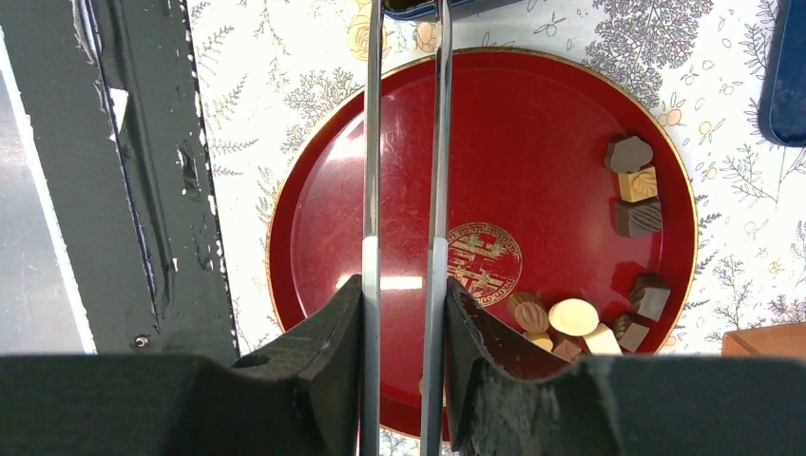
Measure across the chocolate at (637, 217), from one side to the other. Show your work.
True size ~ 2.5 cm
Opposite edges: (637, 203), (639, 237)
Apparent size = sqrt((639 - 637)**2 + (237 - 203)**2) = 34 px
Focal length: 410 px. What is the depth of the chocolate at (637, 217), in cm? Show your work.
Depth = focal length * true size / apparent size = 410 * 2.5 / 34 = 30.1 cm
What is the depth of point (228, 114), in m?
0.28
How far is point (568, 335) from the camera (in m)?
0.32
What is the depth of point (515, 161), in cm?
28.7
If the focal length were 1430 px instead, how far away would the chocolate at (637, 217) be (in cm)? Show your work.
Depth = focal length * true size / apparent size = 1430 * 2.5 / 34 = 105.1 cm
